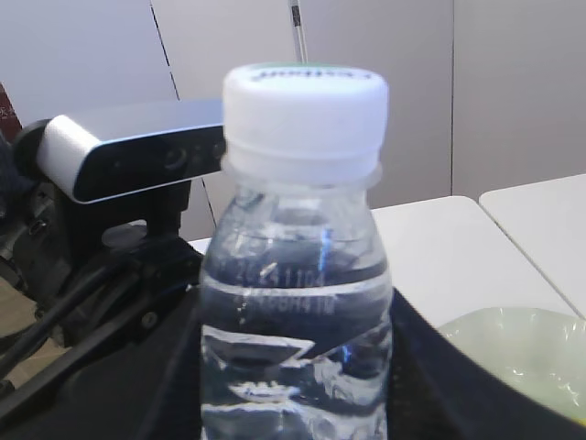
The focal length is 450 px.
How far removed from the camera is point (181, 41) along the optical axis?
1218 mm

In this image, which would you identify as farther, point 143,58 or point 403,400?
point 143,58

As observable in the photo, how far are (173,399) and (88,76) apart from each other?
4.394ft

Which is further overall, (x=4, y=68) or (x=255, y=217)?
(x=4, y=68)

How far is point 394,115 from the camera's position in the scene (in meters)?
1.344

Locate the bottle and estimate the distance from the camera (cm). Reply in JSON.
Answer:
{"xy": [298, 183], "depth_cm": 8.6}

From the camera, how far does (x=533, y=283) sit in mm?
581

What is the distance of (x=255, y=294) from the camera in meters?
0.084

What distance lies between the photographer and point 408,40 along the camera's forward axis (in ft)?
4.121

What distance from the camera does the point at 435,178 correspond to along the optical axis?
1444mm

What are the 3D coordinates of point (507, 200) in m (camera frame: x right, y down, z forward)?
(0.359, -0.003, 0.762)

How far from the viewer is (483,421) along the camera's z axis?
0.204 feet

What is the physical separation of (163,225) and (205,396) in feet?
0.453

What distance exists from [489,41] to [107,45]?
1022 mm

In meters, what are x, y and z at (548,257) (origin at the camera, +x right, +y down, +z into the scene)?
(0.348, 0.075, 0.622)

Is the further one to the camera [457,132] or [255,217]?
[457,132]

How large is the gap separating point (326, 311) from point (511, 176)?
1.405 metres

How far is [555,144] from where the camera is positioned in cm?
119.4
